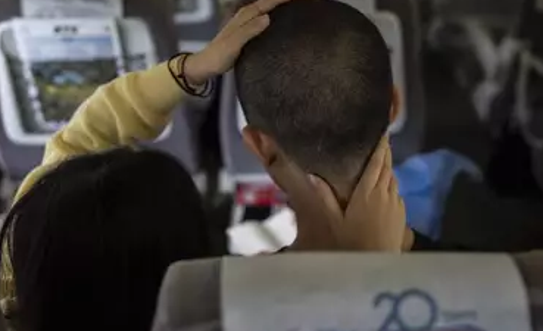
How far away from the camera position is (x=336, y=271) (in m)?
0.70

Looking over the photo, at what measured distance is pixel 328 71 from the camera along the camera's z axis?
0.98 meters

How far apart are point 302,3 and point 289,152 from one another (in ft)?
0.53

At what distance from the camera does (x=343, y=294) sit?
683 millimetres

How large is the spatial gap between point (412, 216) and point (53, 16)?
2.83 ft

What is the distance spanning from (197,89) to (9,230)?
0.98ft

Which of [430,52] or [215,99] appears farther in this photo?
[430,52]

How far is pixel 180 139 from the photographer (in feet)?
7.31

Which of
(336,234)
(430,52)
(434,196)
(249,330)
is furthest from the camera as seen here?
(430,52)

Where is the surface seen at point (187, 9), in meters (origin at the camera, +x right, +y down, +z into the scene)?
(-0.31, -0.57, 3.43)

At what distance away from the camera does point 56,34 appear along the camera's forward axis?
2036mm

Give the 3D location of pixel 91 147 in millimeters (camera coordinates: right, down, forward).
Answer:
(-244, -24, 1293)

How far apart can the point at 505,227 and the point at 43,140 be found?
1827mm

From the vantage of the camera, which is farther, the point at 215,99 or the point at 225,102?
the point at 215,99

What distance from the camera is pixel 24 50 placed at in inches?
80.9

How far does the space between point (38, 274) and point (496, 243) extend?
95.8 inches

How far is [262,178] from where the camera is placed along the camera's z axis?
2.21 m

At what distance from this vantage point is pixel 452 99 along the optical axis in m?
5.00

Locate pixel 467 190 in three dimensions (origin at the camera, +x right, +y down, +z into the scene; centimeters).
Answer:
(60, 8, 292)

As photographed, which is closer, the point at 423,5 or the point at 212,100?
the point at 212,100

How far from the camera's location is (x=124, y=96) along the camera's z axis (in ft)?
4.17

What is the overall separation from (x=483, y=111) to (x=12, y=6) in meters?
2.65

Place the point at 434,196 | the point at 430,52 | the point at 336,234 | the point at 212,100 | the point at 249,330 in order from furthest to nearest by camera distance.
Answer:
the point at 430,52 > the point at 212,100 > the point at 434,196 > the point at 336,234 > the point at 249,330
